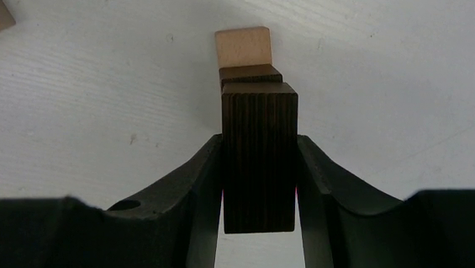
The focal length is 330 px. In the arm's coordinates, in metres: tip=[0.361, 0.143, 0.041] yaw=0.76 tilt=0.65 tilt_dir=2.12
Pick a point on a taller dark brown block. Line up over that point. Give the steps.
Taller dark brown block: pixel (258, 158)
Spot straight below the gripper: (261, 134)
Offset right in the picture ≈ -0.003 m
Offset up in the picture ≈ -0.002 m
Picture right, in the arm's axes = (cos(yaw), sin(yaw)) = (cos(0.76), sin(0.76)) = (0.725, 0.689)
Picture up, in the arm's axes = (-sin(yaw), cos(yaw)) = (-0.689, 0.725)
Move = offset right · picture right + offset up · picture up = -0.003 · (0.725, 0.689) + (-0.002) · (-0.689, 0.725) = (-0.001, -0.004) m
Goal = tip + move = (0.361, 0.143) + (-0.001, -0.004) = (0.360, 0.139) m
Length of the move = √((-0.001)² + (-0.004)²) = 0.004 m
Lined up already (within 0.02 m)? 0.004 < 0.02, so yes
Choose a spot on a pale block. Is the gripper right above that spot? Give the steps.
Pale block: pixel (243, 46)
Spot straight below the gripper: (261, 134)
Offset right in the picture ≈ -0.004 m
Offset up in the picture ≈ 0.035 m
Picture right, in the arm's axes = (cos(yaw), sin(yaw)) = (cos(0.76), sin(0.76)) = (0.725, 0.689)
Picture up, in the arm's axes = (-sin(yaw), cos(yaw)) = (-0.689, 0.725)
Move = offset right · picture right + offset up · picture up = -0.004 · (0.725, 0.689) + 0.035 · (-0.689, 0.725) = (-0.027, 0.023) m
Goal = tip + move = (0.361, 0.143) + (-0.027, 0.023) = (0.334, 0.166) m
Length of the move = √((-0.027)² + 0.023²) = 0.035 m
Lined up (within 0.02 m)? 0.035 ≥ 0.02, so no
